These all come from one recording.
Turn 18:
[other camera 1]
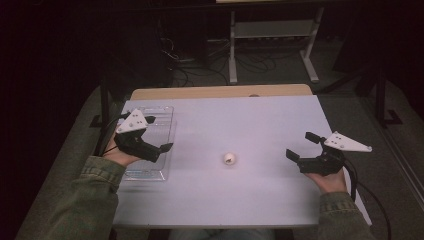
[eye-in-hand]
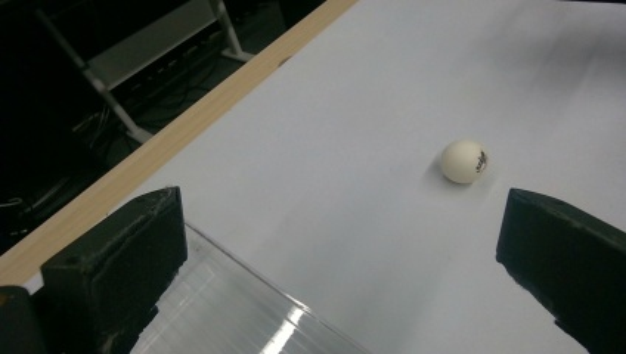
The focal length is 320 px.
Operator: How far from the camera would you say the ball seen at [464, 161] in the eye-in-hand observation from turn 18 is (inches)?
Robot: 10.9 inches
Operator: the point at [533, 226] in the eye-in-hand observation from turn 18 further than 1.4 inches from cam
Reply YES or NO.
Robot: YES
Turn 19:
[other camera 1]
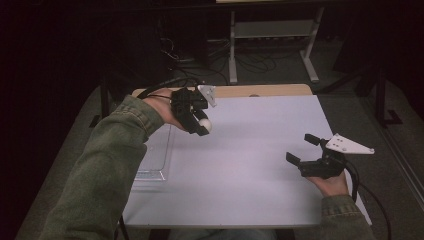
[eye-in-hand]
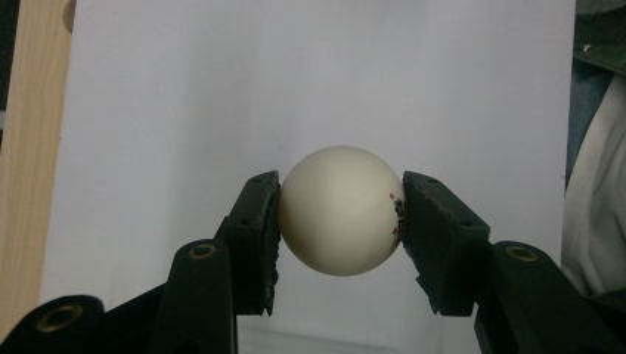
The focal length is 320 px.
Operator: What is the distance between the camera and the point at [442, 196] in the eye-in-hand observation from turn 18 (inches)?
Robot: 11.8 inches
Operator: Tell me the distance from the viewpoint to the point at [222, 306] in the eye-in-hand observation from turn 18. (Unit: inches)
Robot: 10.7 inches
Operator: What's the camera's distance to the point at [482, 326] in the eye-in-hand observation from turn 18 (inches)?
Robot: 9.0 inches
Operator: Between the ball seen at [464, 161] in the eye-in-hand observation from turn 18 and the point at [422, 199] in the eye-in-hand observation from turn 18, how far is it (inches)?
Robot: 2.0 inches
